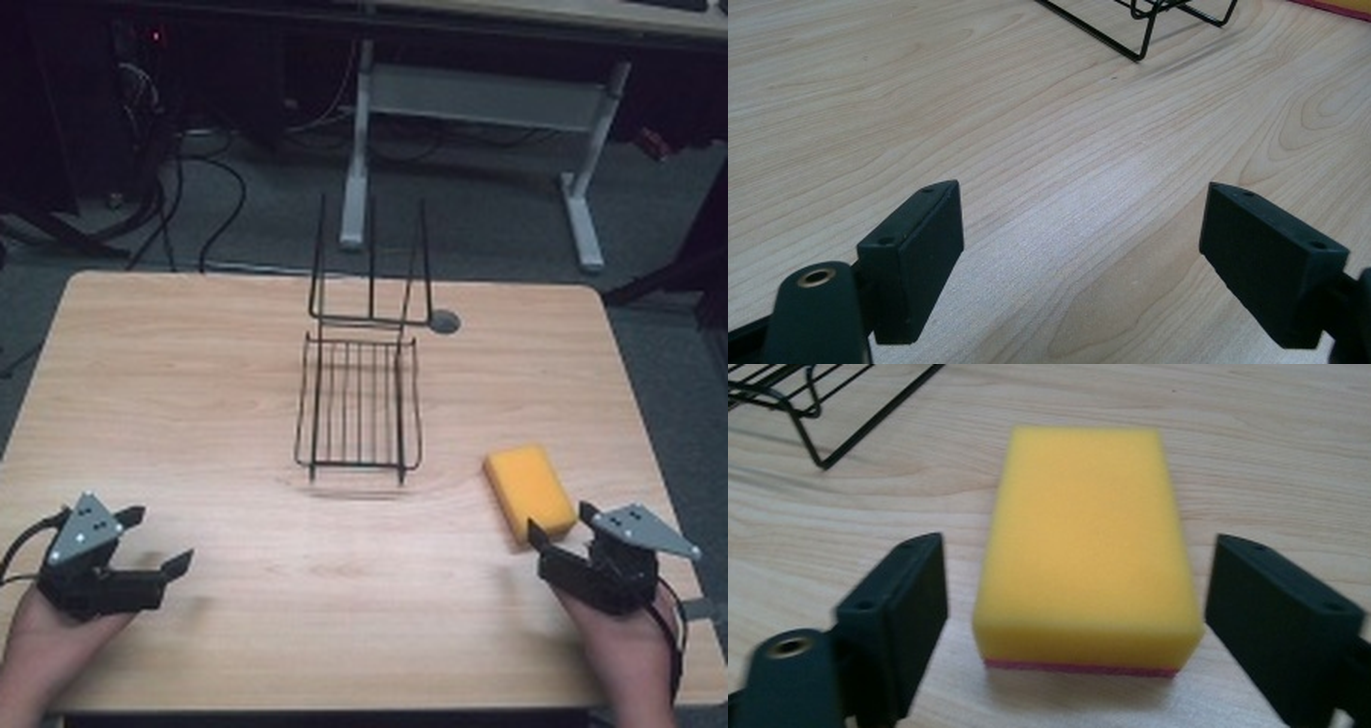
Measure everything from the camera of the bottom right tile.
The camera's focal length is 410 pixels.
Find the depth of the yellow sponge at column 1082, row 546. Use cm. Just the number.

14.4

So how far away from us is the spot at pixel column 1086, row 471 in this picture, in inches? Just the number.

6.7

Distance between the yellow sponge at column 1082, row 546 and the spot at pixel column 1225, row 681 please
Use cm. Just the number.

6.7

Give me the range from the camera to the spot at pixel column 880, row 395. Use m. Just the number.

0.273

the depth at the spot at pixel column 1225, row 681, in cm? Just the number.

13.9

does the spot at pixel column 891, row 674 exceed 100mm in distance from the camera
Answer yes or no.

No

